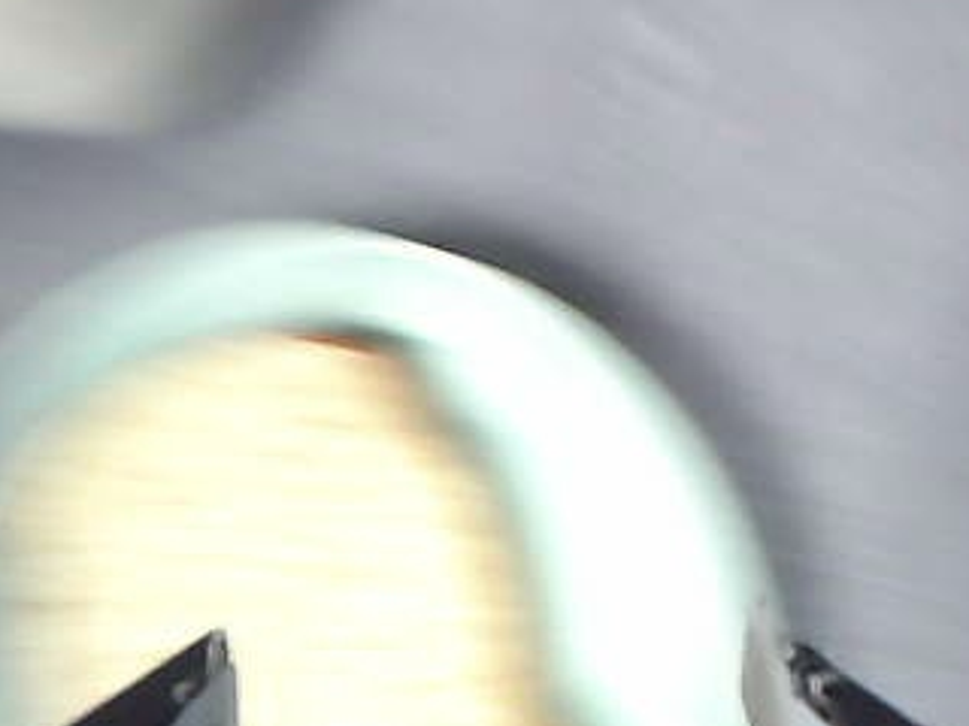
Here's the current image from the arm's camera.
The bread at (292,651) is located 6.5 inches from the end effector's fingertips.
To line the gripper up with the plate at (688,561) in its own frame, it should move 1.5 inches right and 2.2 inches down.
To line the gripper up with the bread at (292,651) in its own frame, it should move 1.7 inches left and 3.2 inches down.
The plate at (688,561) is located 5.6 inches from the end effector's fingertips.
